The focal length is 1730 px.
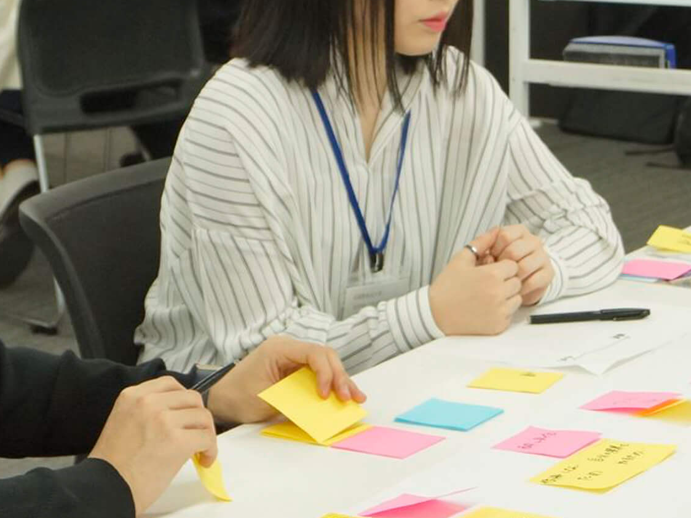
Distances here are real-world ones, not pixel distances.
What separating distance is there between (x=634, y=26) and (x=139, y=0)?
2337mm

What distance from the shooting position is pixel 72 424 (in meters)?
1.76

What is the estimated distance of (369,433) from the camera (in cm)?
168

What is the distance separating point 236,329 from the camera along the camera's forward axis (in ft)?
6.73

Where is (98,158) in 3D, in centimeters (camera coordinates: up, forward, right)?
(34, 590, -82)

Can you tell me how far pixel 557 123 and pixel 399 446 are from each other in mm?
4704

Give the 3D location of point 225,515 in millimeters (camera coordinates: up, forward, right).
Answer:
(-217, 1486, -100)

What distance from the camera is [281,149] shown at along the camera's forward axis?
2.11m

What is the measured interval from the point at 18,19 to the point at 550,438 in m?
2.48

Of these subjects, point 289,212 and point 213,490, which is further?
point 289,212

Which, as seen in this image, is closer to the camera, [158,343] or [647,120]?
[158,343]

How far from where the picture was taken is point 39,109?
13.0ft

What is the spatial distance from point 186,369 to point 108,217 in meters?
0.21

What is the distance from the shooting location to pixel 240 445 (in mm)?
1678

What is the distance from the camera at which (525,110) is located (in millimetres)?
3717

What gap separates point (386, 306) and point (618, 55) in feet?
5.73

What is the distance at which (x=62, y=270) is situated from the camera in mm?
1986

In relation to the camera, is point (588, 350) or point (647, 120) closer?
point (588, 350)

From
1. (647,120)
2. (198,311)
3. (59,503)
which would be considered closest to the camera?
(59,503)

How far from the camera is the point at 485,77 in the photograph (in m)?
2.39

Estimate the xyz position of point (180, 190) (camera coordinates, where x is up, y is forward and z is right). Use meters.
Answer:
(0.08, 2.13, -0.20)

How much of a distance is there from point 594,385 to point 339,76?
578mm

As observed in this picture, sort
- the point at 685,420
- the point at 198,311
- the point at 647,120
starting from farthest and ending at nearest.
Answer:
the point at 647,120, the point at 198,311, the point at 685,420
